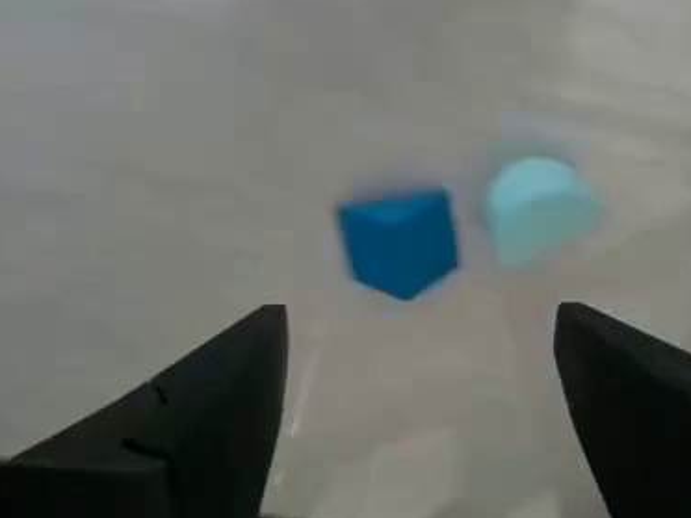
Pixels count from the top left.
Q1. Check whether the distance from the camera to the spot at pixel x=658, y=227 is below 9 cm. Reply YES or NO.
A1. NO

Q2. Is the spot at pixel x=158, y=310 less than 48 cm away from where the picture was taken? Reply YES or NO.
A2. YES

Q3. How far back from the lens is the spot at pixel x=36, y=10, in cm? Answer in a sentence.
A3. It's about 19.5 cm away.

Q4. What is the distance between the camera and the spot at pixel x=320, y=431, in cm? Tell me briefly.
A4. Somewhere near 28.0 cm.

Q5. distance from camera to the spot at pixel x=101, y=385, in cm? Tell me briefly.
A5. Approximately 27.9 cm.

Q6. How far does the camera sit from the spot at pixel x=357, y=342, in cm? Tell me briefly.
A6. About 25.1 cm.

